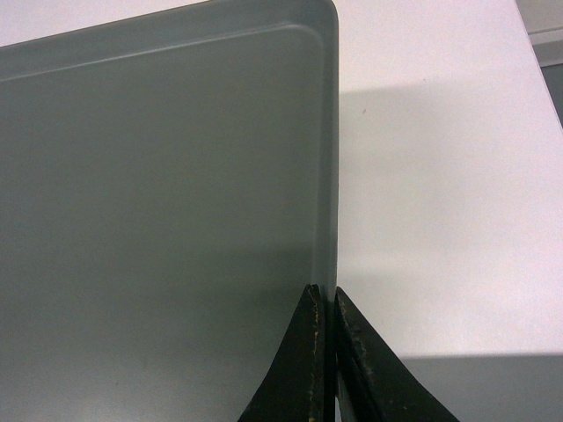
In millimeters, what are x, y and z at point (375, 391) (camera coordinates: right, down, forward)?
(16, 33, 65)

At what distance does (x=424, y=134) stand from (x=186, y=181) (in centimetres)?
18.7

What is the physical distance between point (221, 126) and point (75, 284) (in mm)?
86

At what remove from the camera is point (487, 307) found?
0.20m

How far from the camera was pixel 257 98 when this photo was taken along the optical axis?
159 millimetres

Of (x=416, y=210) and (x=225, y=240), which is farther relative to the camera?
(x=416, y=210)

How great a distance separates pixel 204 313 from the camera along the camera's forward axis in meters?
0.11

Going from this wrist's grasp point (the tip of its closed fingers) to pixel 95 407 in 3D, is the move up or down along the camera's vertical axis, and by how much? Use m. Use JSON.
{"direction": "down", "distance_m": 0.036}

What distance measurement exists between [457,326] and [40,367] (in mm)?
202

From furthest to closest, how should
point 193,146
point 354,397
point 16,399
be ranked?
1. point 193,146
2. point 16,399
3. point 354,397

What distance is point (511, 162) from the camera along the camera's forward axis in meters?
0.23

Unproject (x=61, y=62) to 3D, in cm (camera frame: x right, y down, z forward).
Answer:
(-13.2, -9.0, 20.2)

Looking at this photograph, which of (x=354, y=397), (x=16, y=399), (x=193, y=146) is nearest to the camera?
(x=354, y=397)

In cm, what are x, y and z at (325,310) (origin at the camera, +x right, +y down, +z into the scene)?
(1.0, 2.5, 9.4)

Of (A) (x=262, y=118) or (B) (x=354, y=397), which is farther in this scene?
(A) (x=262, y=118)

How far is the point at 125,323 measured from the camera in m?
0.12

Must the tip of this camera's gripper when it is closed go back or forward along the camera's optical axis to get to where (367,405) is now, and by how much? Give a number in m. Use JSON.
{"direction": "back", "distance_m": 0.033}

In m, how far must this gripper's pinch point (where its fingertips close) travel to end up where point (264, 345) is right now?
0.02

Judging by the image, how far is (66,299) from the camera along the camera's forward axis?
0.422 feet

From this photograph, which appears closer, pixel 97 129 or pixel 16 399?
pixel 16 399

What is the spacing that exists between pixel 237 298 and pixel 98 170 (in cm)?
9.4

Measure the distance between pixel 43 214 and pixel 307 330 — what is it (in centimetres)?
13.5

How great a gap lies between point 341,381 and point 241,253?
5.4cm

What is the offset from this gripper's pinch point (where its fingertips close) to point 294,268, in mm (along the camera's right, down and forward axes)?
(-7, -6, 13)

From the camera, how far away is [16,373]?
11.9cm

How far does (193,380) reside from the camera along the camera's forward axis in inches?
4.11

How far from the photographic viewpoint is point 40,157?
0.17 meters
